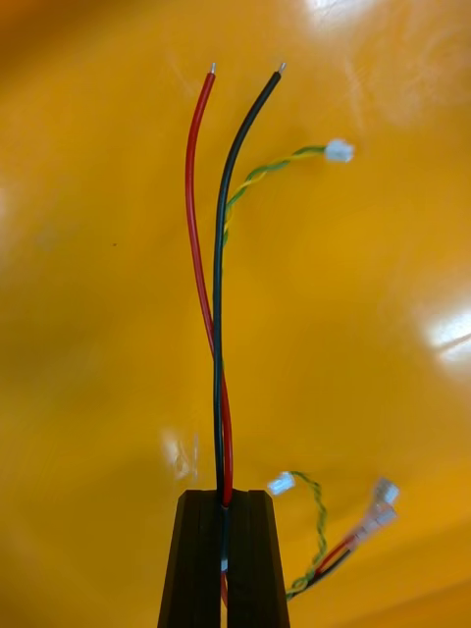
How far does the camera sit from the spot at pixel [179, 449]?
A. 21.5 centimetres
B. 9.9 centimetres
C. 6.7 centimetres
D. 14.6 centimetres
D.
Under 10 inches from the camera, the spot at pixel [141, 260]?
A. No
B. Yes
B.
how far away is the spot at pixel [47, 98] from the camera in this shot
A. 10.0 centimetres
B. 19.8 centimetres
A.
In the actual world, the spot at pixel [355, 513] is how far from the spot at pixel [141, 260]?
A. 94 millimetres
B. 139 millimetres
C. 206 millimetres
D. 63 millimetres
B.
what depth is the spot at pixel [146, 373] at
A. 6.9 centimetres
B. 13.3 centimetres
B.
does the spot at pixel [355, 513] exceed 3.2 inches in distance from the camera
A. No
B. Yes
B.
